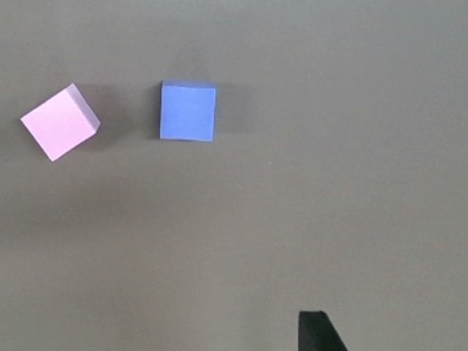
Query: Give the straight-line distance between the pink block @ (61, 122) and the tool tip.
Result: 44.8 centimeters.
